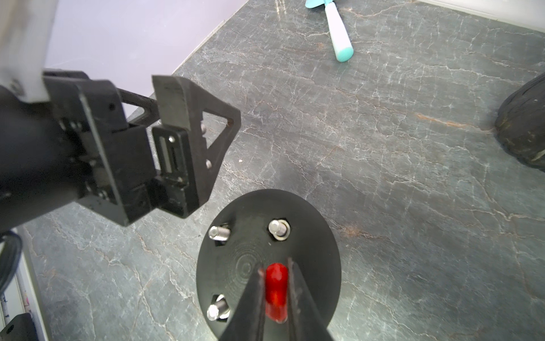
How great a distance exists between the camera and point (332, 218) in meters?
0.223

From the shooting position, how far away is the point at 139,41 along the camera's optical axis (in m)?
0.352

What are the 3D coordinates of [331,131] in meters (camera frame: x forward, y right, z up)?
(0.262, 0.079, 0.044)

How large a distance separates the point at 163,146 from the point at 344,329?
220mm

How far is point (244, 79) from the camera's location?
0.330 metres

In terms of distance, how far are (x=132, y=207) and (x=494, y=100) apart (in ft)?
1.240

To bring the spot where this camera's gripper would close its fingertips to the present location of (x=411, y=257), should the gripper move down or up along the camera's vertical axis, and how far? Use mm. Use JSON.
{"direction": "down", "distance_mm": 36}

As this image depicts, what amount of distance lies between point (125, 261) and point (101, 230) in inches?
2.74

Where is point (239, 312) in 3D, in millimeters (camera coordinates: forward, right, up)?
(69, -12, -49)

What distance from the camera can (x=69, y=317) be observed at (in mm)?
247

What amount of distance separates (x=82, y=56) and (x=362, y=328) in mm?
520

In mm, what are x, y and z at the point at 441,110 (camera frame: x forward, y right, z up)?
(240, 211, 65)

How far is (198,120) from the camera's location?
113 millimetres

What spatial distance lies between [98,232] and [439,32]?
57.5cm

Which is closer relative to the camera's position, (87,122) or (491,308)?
(87,122)

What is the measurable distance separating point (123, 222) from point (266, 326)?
93 mm

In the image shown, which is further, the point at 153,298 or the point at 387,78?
the point at 387,78

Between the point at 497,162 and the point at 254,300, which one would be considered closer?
the point at 254,300

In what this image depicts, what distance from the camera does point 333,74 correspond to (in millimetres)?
294

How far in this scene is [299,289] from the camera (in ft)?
0.252

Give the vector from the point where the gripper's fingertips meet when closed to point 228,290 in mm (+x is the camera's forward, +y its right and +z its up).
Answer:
(19, -28, -19)

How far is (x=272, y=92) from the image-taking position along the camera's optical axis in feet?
1.008

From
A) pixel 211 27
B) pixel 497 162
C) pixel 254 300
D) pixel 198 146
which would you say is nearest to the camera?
pixel 254 300

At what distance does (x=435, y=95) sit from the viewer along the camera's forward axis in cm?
24.9

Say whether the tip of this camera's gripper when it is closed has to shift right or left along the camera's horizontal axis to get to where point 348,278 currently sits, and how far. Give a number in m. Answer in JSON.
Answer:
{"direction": "right", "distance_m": 0.078}

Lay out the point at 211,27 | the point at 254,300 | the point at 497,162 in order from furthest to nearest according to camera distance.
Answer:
1. the point at 211,27
2. the point at 497,162
3. the point at 254,300

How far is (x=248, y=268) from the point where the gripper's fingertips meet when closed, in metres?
0.025
